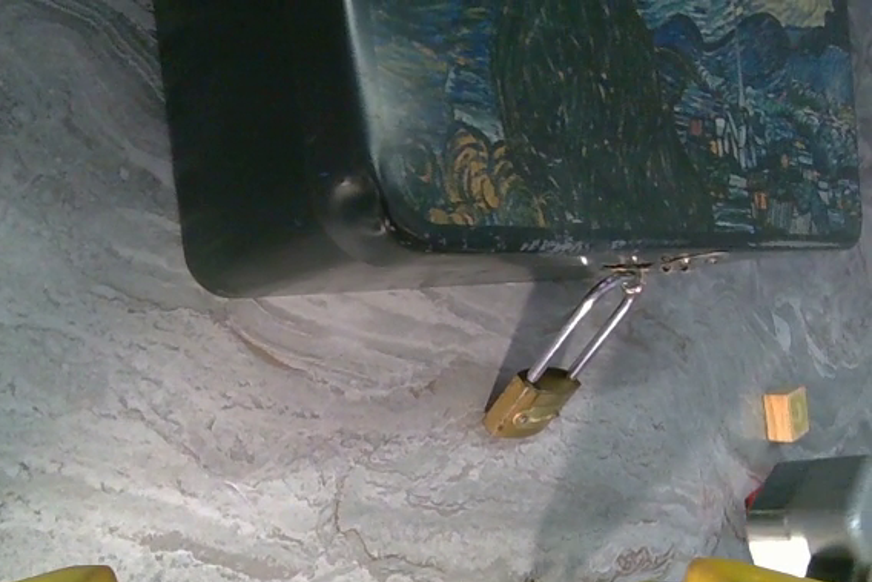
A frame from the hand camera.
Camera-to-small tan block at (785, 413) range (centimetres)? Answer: 37.0 cm
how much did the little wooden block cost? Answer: can't tell from a photo
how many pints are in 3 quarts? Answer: there are 6 pints in 3 quarts.
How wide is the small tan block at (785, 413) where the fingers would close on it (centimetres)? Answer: 2.8 cm
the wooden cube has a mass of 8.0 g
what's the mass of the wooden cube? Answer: the wooden cube has a mass of 8.0 g.
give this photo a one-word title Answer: locked
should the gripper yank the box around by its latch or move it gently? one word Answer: gently
